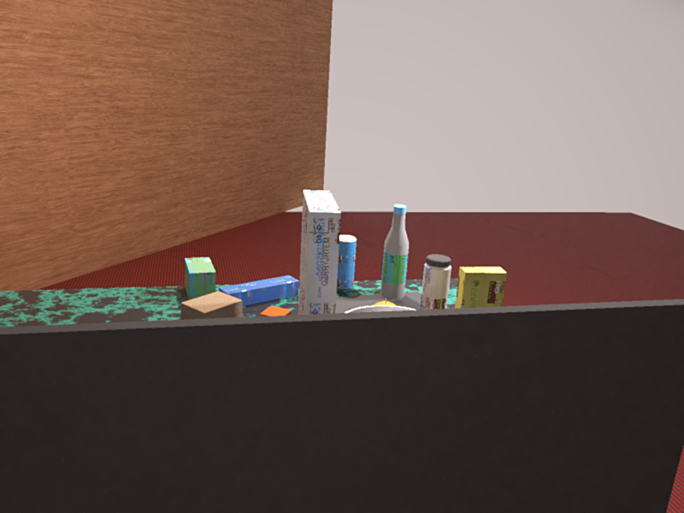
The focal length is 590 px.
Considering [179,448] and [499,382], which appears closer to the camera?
[179,448]

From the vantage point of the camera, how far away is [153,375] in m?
0.690

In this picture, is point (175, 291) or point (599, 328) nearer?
point (599, 328)

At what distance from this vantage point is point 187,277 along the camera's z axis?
1.406m

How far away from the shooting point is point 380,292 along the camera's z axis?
1508 mm

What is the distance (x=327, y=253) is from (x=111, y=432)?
498 mm

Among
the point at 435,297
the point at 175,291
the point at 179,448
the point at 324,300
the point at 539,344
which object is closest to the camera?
the point at 179,448

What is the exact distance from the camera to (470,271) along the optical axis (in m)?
1.165

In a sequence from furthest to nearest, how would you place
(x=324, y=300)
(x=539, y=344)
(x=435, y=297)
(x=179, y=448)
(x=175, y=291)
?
(x=175, y=291) → (x=435, y=297) → (x=324, y=300) → (x=539, y=344) → (x=179, y=448)

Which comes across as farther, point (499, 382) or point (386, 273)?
point (386, 273)

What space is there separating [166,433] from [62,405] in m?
0.121

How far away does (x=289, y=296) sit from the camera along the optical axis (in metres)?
1.462

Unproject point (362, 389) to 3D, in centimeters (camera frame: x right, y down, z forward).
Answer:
(2.7, 17.1, 76.4)

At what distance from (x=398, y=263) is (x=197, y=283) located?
1.580 ft

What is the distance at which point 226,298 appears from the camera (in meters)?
1.269

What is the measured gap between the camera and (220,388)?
2.347ft

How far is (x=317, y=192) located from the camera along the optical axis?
1.220 meters

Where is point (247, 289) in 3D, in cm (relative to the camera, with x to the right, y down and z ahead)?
(-22.0, 7.7, 138.7)

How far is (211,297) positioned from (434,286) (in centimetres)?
49.0

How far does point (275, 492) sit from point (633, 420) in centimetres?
54.1

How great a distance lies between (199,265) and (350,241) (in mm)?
372

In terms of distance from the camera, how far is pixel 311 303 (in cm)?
110.3

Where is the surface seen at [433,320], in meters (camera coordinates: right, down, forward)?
(0.116, 0.081, 0.758)
